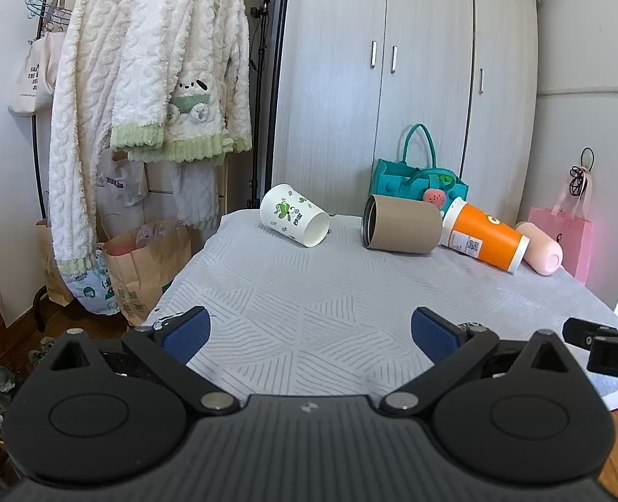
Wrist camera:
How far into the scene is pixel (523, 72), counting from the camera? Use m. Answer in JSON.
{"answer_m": 0.902}

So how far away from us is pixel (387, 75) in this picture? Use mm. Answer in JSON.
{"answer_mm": 918}

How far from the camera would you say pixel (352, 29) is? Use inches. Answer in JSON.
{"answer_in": 33.3}

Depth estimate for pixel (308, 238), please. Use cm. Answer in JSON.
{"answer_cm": 42.0}

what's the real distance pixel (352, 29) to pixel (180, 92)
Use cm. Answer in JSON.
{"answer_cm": 62.4}

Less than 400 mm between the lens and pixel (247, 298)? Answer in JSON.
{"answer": true}

